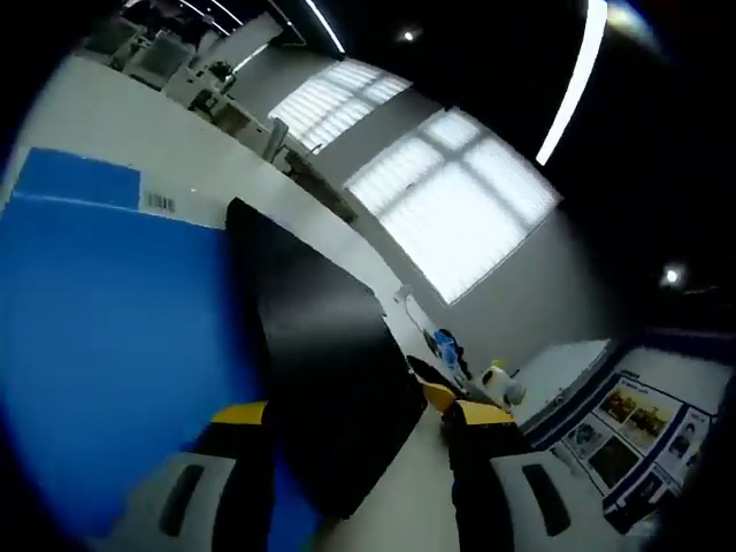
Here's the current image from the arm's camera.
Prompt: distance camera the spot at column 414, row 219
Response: 230.9 cm.

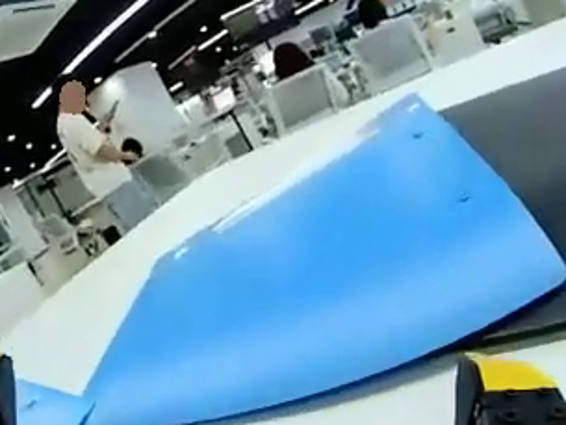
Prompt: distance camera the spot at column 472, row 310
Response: 15.3 cm.

